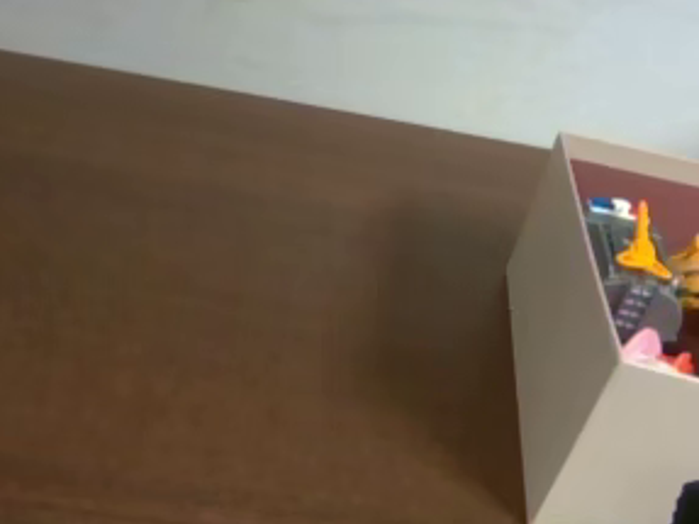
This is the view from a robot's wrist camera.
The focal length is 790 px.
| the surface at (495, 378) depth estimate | 392 mm |
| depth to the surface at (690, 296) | 395 mm |
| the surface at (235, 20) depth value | 585 mm |
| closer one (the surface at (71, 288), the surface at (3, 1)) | the surface at (71, 288) |
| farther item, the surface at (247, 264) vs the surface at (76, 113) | the surface at (76, 113) |
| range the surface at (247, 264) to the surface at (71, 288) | 94 mm |
